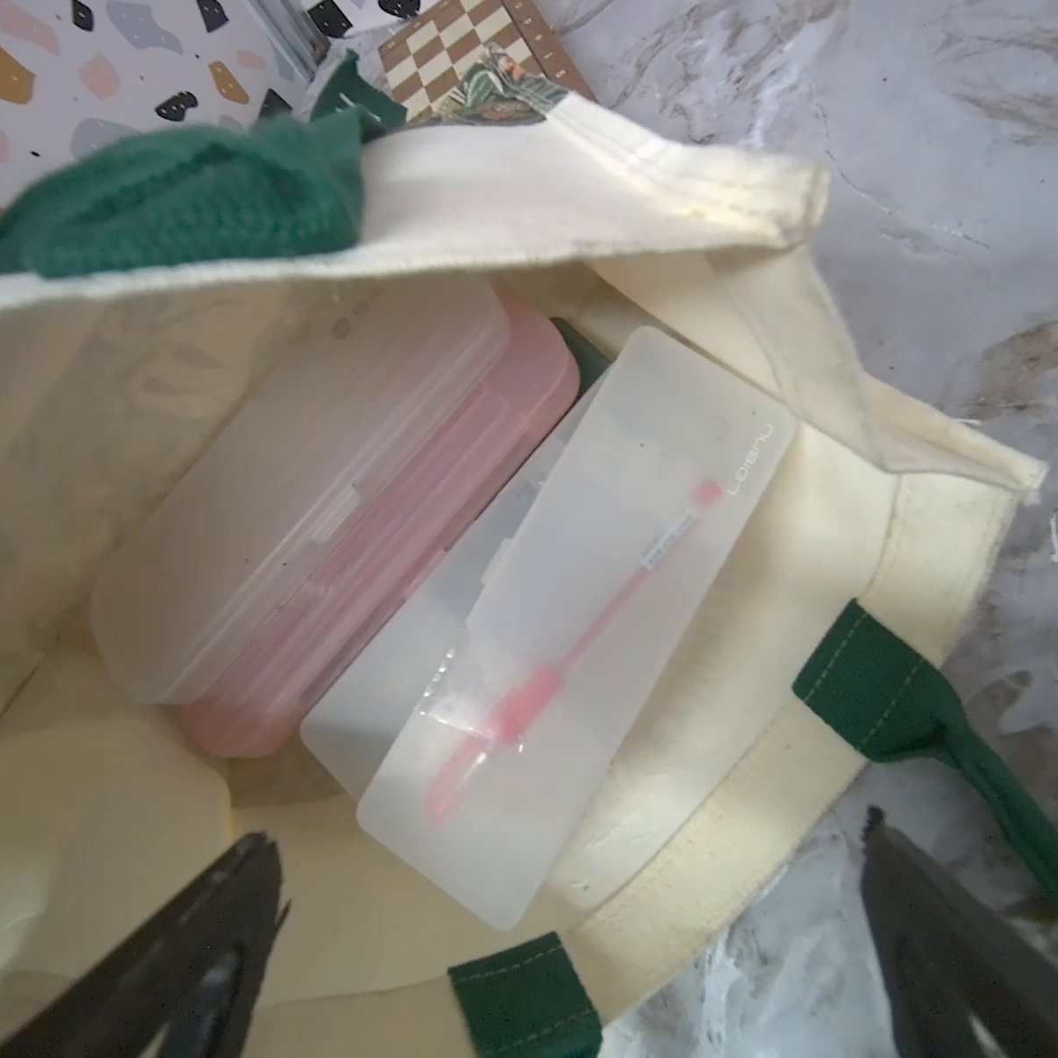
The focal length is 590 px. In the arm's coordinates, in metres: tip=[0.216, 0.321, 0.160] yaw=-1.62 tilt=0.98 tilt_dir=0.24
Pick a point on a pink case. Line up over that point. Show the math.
Pink case: pixel (359, 494)
Where the gripper would land: (730, 851)
Offset right in the image ≈ -0.122 m
Offset up in the image ≈ 0.118 m
Image right, in the arm's axes = (cos(yaw), sin(yaw)) = (cos(-1.62), sin(-1.62)) = (-0.049, -0.999)
Image up, in the arm's axes = (-sin(yaw), cos(yaw)) = (0.999, -0.049)
Move = offset right × image right + offset up × image up = -0.122 × (-0.049, -0.999) + 0.118 × (0.999, -0.049) = (0.124, 0.116) m
Goal = tip + move = (0.216, 0.321) + (0.124, 0.116) = (0.340, 0.437) m
Distance to move = √(0.124² + 0.116²) = 0.170 m
Already lined up (within 0.02 m)? 0.170 ≥ 0.02, so no
